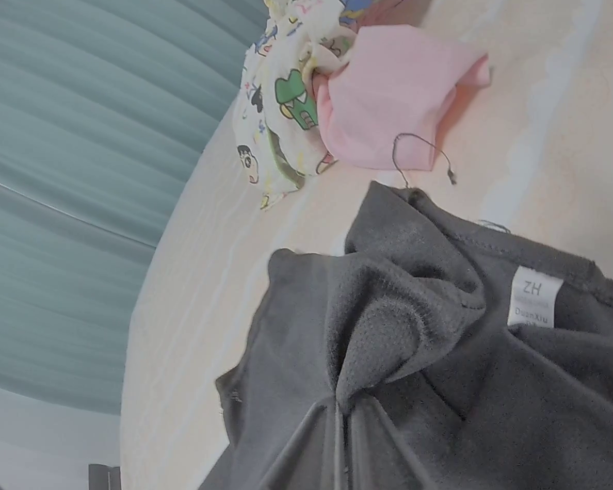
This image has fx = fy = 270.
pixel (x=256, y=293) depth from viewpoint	9.1 in
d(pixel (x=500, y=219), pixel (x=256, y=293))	7.6 in
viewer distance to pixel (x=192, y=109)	48.7 in
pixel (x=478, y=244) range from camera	3.5 in
